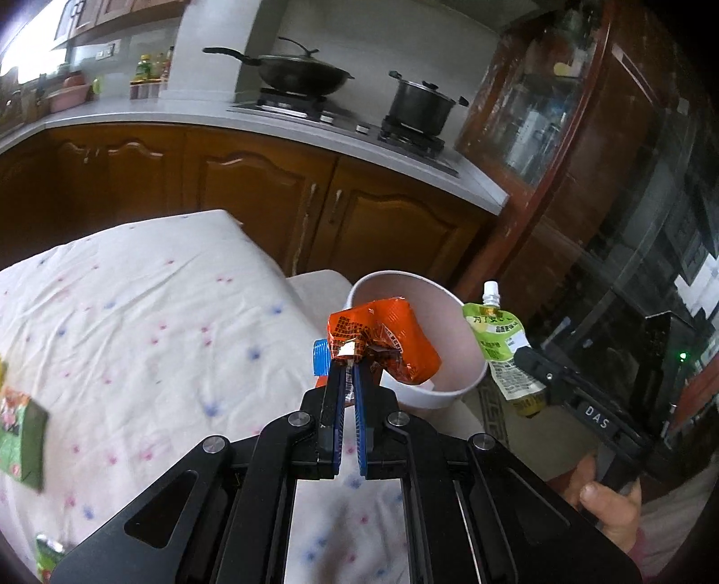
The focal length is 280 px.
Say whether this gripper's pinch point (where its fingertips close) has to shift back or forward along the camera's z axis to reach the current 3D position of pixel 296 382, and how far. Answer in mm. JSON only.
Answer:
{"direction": "forward", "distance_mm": 122}

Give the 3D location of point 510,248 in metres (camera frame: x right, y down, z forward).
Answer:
(0.442, -0.129, 0.647)

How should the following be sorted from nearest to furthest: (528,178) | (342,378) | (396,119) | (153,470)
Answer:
(342,378) < (153,470) < (528,178) < (396,119)

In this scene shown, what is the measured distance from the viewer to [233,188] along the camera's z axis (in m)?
0.714

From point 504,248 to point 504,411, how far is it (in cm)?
89.7

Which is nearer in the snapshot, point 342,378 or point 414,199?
point 342,378

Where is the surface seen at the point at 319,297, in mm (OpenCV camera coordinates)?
(-64, 2, 669)

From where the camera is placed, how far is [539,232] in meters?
0.593

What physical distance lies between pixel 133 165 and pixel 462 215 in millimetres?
1063

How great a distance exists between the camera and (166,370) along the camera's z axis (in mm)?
214

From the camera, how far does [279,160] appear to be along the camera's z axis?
0.658 metres

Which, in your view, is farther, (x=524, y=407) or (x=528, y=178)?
(x=528, y=178)

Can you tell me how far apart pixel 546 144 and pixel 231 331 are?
0.917 meters

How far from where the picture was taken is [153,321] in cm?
24.4

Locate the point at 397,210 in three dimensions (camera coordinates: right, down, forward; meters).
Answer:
(0.142, -0.239, 0.737)

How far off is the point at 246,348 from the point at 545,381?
26.9 cm

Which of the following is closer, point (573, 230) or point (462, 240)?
point (573, 230)

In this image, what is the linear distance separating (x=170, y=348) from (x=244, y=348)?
77 mm

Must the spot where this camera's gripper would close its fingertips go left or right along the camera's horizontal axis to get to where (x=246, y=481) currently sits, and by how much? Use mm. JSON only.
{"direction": "left", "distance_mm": 24}

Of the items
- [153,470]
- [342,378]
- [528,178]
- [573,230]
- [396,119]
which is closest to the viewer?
[342,378]

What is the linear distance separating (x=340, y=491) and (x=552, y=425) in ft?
5.223

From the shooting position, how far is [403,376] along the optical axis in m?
0.134

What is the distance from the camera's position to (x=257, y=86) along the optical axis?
813 mm

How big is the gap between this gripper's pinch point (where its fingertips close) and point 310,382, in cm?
14.0

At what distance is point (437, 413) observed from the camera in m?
0.326

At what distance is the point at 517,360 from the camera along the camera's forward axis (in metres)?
0.190

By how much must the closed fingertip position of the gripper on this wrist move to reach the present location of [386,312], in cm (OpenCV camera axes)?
(2.0, -2.7, 0.5)
